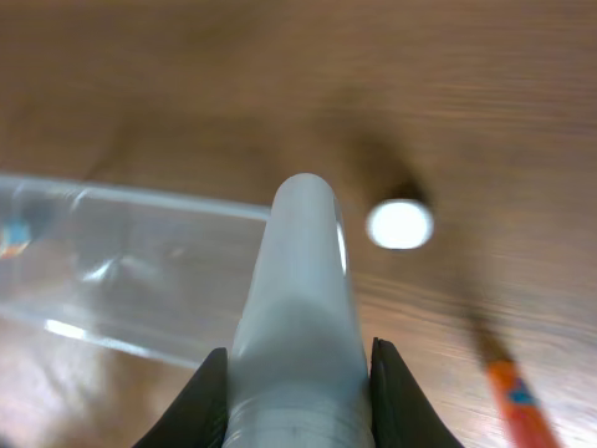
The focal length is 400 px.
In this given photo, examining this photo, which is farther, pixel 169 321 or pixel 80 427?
pixel 80 427

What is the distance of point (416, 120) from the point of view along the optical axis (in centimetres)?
34.6

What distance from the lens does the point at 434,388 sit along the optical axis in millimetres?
368

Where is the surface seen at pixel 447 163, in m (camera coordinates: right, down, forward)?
(0.124, -0.051, 0.344)

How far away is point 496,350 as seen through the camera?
1.148ft

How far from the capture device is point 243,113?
1.267 ft

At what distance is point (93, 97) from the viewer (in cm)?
43.0

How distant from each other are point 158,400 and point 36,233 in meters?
0.248

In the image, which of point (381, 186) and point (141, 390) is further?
point (141, 390)

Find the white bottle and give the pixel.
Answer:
(299,286)

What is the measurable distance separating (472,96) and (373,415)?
12.56 inches

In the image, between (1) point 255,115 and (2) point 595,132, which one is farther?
(1) point 255,115

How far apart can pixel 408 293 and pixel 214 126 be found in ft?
0.794

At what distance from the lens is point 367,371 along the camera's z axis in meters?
0.087

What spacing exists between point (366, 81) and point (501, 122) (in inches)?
4.53

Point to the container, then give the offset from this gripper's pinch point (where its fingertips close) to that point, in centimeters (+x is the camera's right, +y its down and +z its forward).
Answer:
(121, 269), offset (-19.5, 1.7, 35.0)

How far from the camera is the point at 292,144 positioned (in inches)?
14.82

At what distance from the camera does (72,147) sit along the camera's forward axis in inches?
17.49

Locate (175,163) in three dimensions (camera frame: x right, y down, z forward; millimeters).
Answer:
(-127, -62, 411)
